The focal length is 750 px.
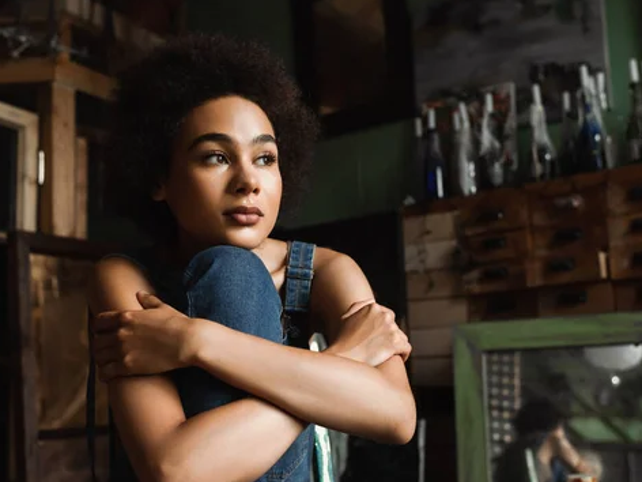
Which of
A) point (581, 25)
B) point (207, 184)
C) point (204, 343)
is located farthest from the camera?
point (581, 25)

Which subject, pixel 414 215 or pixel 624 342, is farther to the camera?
pixel 414 215

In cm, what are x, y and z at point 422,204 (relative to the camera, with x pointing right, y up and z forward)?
(35, 12, 259)

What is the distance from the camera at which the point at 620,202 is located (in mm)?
2194

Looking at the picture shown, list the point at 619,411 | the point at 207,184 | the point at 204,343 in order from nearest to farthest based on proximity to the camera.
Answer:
the point at 204,343 < the point at 207,184 < the point at 619,411

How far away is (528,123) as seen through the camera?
266 cm

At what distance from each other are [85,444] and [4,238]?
740 millimetres

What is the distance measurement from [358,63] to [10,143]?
1406 millimetres

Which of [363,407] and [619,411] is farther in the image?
[619,411]

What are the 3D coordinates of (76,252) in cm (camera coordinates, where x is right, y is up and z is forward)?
(-83, -4, 256)

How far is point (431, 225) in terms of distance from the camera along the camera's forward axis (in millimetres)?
2554

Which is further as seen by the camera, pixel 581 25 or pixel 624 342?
pixel 581 25

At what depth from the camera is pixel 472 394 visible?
2274 mm

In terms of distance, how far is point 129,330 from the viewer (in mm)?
868

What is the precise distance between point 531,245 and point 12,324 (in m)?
1.62

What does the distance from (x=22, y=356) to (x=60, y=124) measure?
32.7 inches

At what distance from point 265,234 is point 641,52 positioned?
1.97 m

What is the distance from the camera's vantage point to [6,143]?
252cm

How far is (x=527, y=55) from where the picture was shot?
106 inches

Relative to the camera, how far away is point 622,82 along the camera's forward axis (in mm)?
2525

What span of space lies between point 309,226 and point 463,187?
2.43 feet

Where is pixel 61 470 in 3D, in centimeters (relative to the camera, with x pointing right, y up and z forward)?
(-84, -75, 243)

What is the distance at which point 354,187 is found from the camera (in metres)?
3.08
